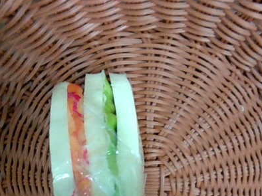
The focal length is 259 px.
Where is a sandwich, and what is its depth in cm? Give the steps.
Position in the image: (96, 156)
Endpoints: (52, 181), (143, 174)
Span in the image = sqrt((143 - 52)^2 + (181 - 174)^2) = 91 px
True span: about 4.7 cm
Distance from the camera = focal length * true span / span in the image = 259 * 4.7 / 91 = 13.4 cm
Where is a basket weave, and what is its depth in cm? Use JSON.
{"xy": [226, 130], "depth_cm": 19.0}
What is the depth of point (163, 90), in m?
0.187
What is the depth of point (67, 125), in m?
0.140
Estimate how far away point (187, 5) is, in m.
0.160
